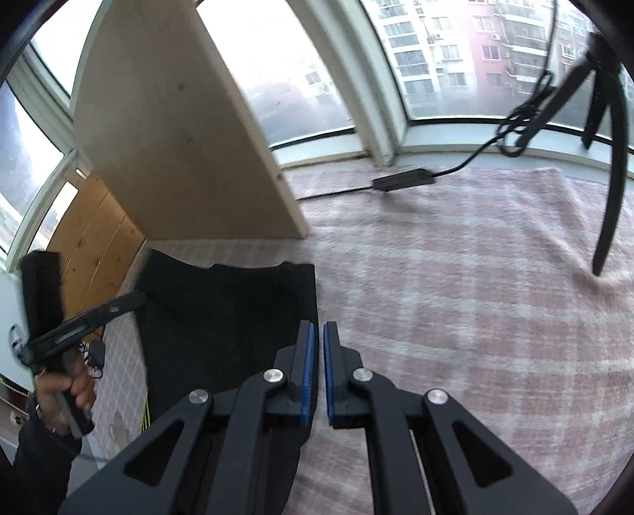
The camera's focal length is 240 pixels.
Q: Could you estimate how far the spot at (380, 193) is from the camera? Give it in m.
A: 0.253 meters, roughly.
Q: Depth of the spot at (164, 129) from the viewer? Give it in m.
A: Depth: 0.223 meters.
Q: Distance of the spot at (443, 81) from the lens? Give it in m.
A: Approximately 0.204 meters.
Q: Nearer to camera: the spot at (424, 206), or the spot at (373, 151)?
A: It looks like the spot at (424, 206) is nearer.
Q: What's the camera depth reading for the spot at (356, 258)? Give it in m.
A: Around 0.225 meters.
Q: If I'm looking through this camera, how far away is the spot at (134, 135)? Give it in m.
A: Depth: 0.248 meters.
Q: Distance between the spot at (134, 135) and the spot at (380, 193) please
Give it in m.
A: It comes to 0.360 meters.
